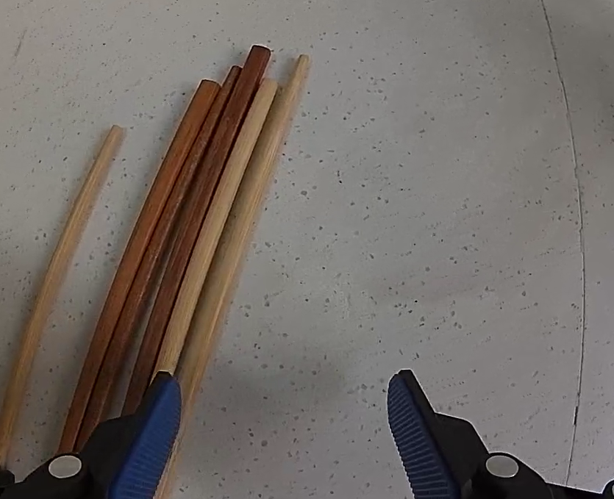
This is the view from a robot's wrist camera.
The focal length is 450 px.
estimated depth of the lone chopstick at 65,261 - 14.4 centimetres.
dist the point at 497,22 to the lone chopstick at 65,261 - 20.9 centimetres.
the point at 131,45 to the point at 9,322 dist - 12.3 centimetres.
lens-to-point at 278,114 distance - 15.9 centimetres.
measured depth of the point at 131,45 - 16.8 centimetres.
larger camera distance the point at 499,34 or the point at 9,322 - The point at 499,34.
